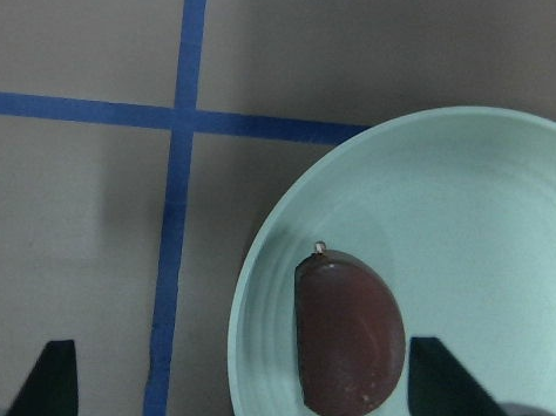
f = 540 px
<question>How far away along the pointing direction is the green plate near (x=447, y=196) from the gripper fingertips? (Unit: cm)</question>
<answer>8.4 centimetres</answer>
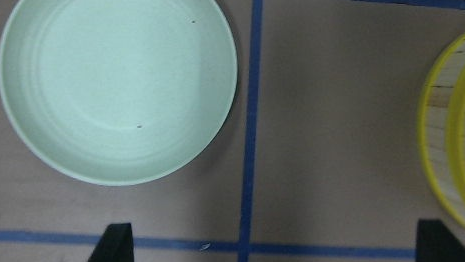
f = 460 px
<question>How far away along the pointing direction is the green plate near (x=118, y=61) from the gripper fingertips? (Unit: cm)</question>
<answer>26.0 centimetres</answer>
